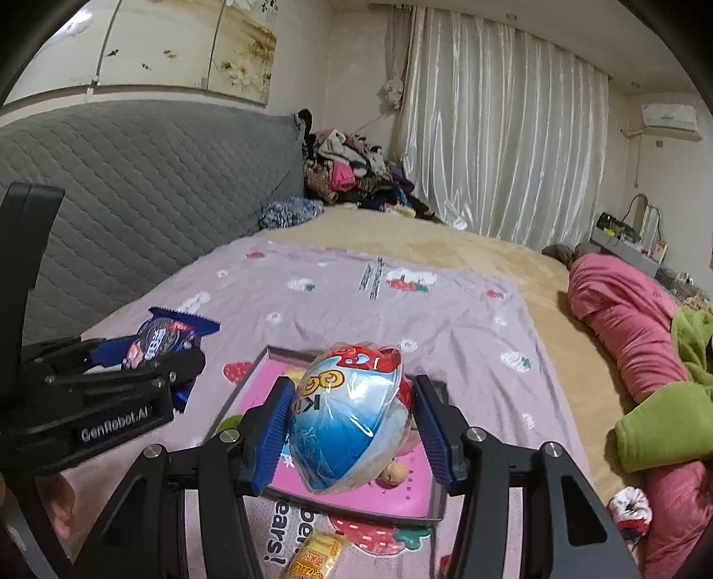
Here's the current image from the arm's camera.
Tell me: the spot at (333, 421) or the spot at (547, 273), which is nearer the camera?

the spot at (333, 421)

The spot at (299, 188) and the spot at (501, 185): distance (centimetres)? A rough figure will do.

181 cm

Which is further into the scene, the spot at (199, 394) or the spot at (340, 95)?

the spot at (340, 95)

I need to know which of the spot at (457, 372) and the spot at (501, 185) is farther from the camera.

the spot at (501, 185)

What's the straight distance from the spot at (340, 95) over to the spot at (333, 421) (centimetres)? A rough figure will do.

287 cm

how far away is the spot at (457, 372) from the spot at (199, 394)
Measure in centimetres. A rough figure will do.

44 cm

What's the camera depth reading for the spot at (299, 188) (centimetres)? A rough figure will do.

154 cm

